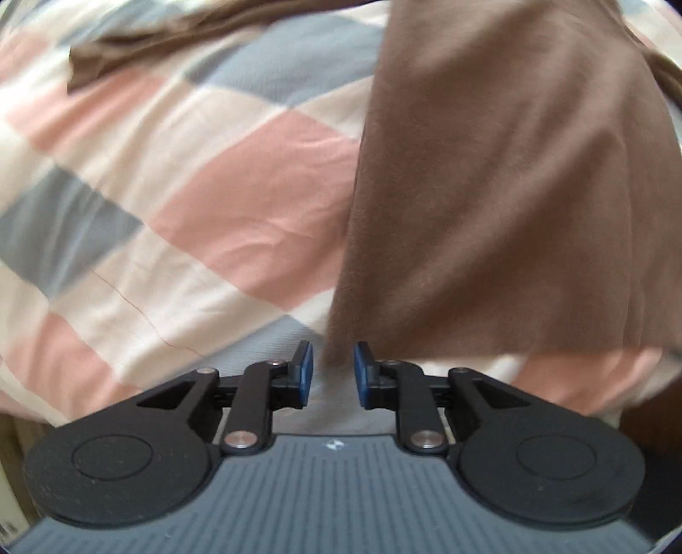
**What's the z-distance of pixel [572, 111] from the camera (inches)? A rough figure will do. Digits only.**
7

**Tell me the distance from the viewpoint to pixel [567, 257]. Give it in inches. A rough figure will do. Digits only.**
7

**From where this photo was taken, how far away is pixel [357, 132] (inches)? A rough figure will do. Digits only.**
8

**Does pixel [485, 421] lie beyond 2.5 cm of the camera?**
Yes

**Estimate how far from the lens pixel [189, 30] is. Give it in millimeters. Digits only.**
231

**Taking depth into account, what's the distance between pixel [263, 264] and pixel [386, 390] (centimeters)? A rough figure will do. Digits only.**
14

